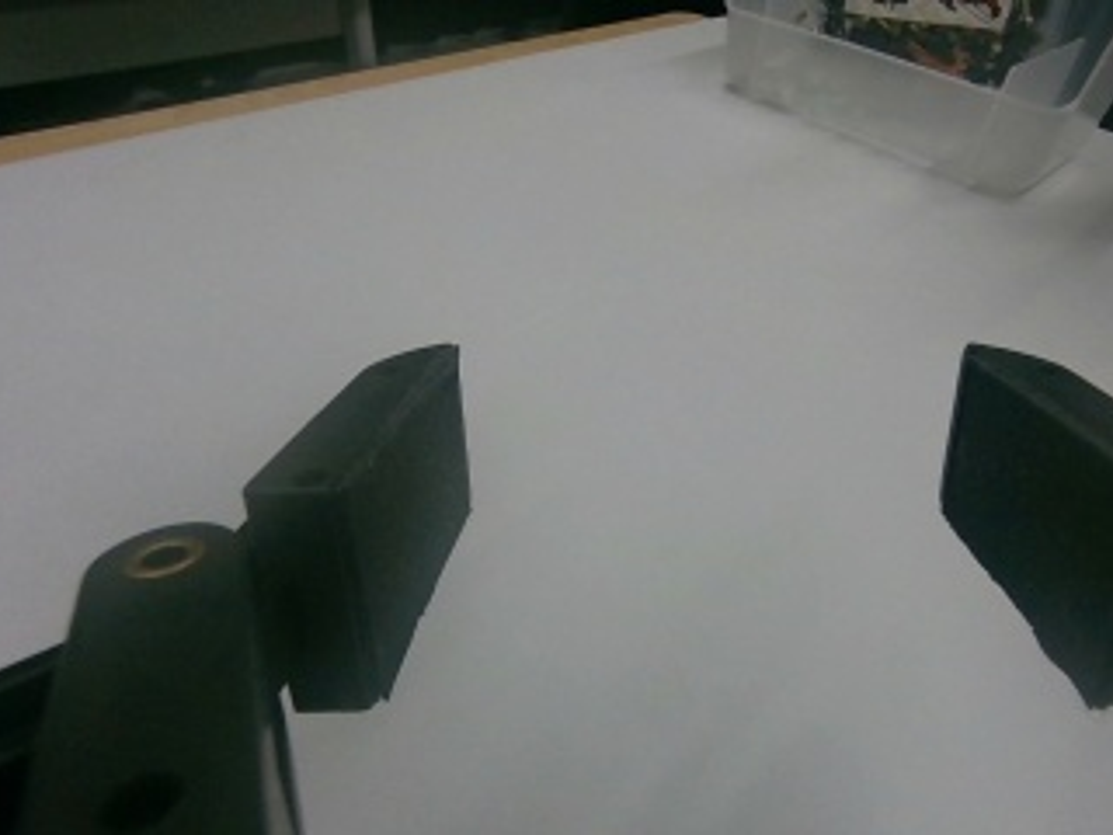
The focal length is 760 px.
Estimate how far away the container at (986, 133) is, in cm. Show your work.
Physical size ≈ 20.8 cm
Edges: (753, 97), (1111, 97)
Size in pixels = 1111 - 753 = 358 px
Depth = focal length · physical size / size in pixels = 760 · 20.8 / 358 = 44.2 cm
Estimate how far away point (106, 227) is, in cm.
29.7
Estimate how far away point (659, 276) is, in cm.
32.3
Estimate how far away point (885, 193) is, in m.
0.418
